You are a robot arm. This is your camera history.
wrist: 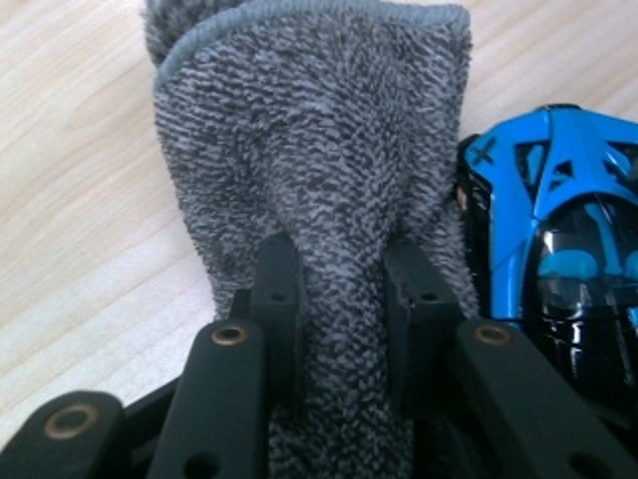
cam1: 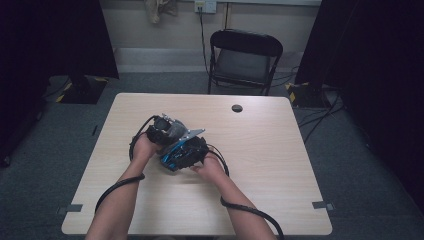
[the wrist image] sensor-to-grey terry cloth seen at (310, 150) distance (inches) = 3.2
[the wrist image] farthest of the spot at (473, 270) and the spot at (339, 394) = spot at (473, 270)
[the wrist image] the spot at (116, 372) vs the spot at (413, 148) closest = spot at (413, 148)
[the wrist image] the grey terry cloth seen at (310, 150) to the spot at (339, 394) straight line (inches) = 1.8
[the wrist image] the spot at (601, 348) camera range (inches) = 3.7
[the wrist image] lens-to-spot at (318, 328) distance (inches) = 3.1
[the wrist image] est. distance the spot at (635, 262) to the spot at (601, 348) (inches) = 1.0
